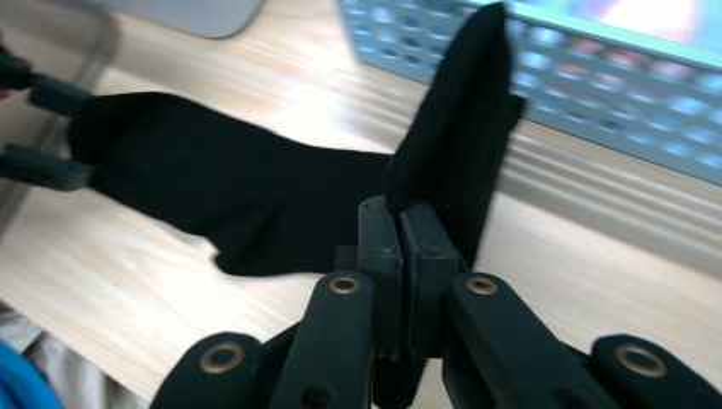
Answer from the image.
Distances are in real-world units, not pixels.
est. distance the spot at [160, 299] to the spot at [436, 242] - 19.9 centimetres
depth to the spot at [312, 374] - 5.0 centimetres
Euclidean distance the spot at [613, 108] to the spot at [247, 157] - 19.7 centimetres
